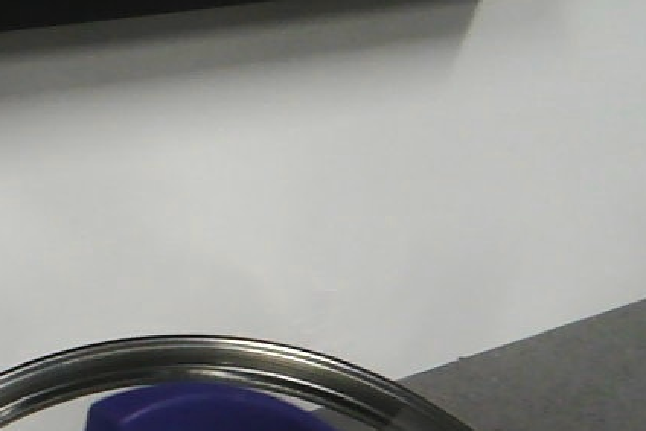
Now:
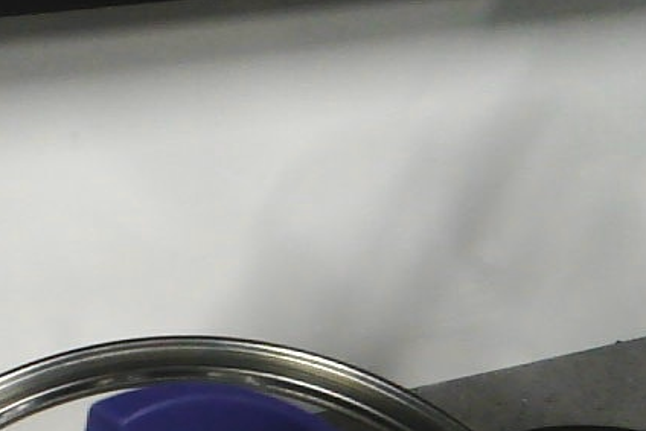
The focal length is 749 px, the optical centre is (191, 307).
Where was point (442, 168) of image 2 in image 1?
[261, 197]
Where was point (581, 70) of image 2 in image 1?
[384, 96]
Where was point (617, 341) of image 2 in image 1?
[459, 358]
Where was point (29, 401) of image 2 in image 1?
moved
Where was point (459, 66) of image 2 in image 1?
[263, 96]
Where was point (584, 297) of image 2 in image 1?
[417, 315]
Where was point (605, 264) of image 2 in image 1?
[433, 281]
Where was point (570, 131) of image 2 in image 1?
[382, 156]
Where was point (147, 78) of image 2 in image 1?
out of view
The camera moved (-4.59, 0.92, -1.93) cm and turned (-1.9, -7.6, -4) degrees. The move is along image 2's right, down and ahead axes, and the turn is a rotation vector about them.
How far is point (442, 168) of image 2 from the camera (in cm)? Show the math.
Same point in image 1: (261, 197)
Lens distortion: small
With the camera's turn undone = (261, 197) rotated by (1.9, 7.6, 4) degrees = (372, 178)
Disparity in x = 372 − 442 = -70 px
Pixels from centre = 372 − 191 = 181 px
Depth = (focal length × move right − pixels from centre × move ahead) ÷ disparity = (749 × (-4.59) − 181 × (-1.93)) ÷ (-70) = (-3437.91 − (-349.33)) ÷ (-70) = -3088.58 ÷ (-70) = 44.1 cm
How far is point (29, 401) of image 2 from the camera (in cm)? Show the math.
Same point in image 1: it moved, so can't triangulate
Depth by eye ≈ 16.4 cm
